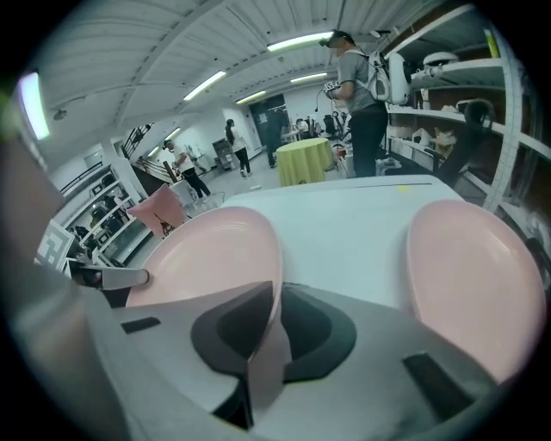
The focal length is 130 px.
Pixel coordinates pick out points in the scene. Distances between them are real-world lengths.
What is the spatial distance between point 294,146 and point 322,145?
0.30 m

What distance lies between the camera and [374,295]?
0.10 meters

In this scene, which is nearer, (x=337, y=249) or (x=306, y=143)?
(x=337, y=249)

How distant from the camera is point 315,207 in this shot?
0.24 metres

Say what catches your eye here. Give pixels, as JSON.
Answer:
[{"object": "smaller pink plate", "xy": [469, 267]}]

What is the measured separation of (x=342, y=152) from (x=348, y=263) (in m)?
2.24

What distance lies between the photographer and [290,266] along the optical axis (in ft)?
0.52

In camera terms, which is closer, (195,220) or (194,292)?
(194,292)

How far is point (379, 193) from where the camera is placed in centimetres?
21.5

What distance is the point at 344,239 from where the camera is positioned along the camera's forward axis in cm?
16.3

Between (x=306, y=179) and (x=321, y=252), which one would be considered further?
(x=306, y=179)

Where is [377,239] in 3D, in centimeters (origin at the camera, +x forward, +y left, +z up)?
(14.6, -13.6, -2.9)

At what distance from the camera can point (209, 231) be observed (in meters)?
0.19

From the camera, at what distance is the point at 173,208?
148.6cm

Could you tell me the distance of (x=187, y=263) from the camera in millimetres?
161

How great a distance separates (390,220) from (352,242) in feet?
0.26

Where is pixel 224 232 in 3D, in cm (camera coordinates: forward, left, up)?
(17.9, 7.4, -2.1)

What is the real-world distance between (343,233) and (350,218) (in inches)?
1.46
